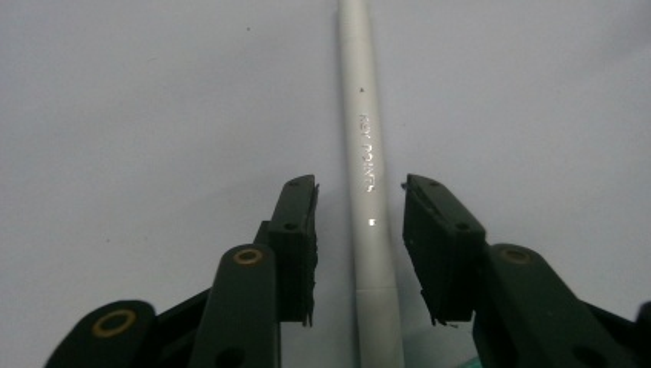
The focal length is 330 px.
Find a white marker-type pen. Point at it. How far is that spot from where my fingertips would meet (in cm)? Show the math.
Where the fingertips would meet: at (354, 206), depth ≈ 11.4 cm
White marker-type pen: at (378, 310), depth ≈ 9.9 cm
Ahead = object depth - fingertip depth = 9.9 - 11.4 = -1.5 cm
Right of the fingertips ≈ 0.6 cm
Down from the fingertips ≈ 3.0 cm
Total distance = sqrt(ahead^2 + right^2 + down^2) = sqrt((-1.5)^2 + 0.6^2 + 3.0^2) = 3.4 cm
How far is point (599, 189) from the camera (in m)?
0.120
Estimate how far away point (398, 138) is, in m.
0.128
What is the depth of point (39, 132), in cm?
13.3
